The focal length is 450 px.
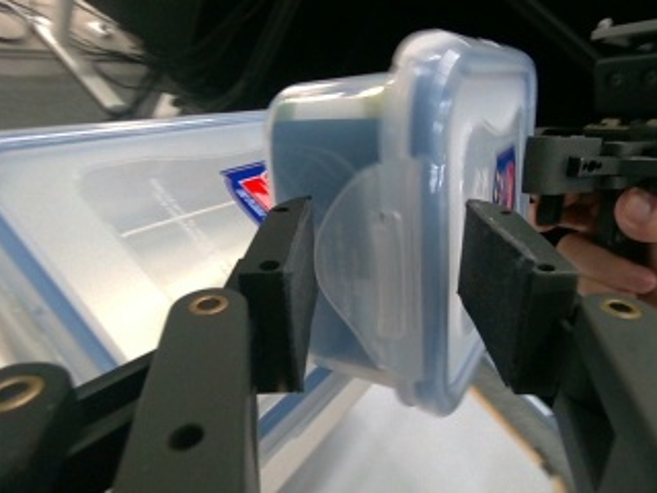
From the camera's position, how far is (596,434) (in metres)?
0.07

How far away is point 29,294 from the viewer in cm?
12.2

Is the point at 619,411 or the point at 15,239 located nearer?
the point at 619,411

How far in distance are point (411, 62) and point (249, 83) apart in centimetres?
157.0

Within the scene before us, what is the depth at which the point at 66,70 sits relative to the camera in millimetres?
1559

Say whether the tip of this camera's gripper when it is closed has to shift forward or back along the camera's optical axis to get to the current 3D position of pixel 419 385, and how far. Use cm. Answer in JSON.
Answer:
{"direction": "forward", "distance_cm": 2.6}

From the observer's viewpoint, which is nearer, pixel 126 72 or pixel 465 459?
pixel 465 459

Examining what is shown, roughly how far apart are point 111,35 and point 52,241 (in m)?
1.99

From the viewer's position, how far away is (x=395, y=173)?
0.374ft

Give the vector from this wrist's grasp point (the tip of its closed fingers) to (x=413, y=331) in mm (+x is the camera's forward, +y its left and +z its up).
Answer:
(18, -7, -23)

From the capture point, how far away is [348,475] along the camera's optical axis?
1.375 ft

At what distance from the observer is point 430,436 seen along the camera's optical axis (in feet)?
1.64

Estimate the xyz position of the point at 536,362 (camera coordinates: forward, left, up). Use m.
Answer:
(0.081, -0.039, -0.022)

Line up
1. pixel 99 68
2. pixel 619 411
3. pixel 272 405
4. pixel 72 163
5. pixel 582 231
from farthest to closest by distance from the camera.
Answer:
1. pixel 99 68
2. pixel 582 231
3. pixel 72 163
4. pixel 272 405
5. pixel 619 411

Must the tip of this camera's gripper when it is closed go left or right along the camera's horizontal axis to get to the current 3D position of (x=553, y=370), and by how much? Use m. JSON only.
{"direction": "right", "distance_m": 0.024}

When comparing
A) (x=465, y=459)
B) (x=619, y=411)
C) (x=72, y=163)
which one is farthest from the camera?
(x=465, y=459)

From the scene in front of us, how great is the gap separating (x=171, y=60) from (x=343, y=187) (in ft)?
6.01

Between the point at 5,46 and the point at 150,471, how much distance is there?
188.9 centimetres

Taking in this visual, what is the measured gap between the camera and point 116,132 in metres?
0.17

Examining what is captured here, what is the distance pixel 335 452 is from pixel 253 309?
15.43 inches

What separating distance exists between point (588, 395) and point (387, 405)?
0.46 metres

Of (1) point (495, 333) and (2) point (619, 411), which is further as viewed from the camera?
(1) point (495, 333)

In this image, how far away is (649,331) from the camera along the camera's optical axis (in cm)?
6.4

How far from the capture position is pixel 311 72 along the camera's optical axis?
56.60 inches

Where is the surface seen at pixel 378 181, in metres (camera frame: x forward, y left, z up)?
(0.119, -0.014, 0.017)

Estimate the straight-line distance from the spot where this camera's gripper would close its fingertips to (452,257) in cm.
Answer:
1.7

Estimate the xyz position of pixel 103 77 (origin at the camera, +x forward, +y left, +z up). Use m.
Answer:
(1.570, 0.764, 0.579)
